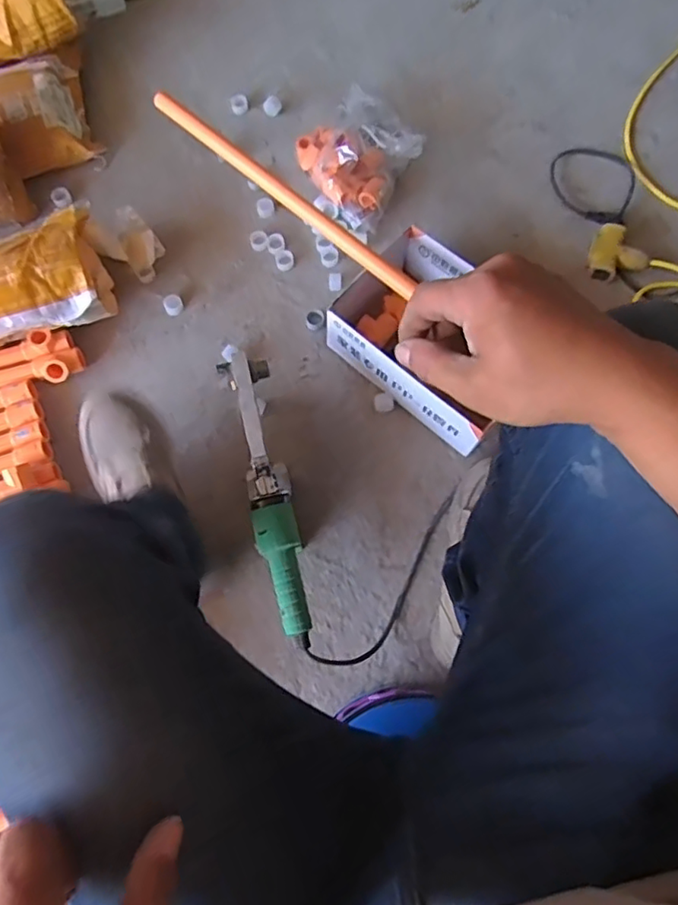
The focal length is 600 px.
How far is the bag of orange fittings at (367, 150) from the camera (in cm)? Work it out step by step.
Endpoints: (423, 136), (346, 227)
True size ≈ 19.3 cm
Size in pixels = sqrt((423 - 346)^2 + (227 - 136)^2) = 119 px
Distance = focal length * true size / size in pixels = 600 * 19.3 / 119 = 97.3 cm
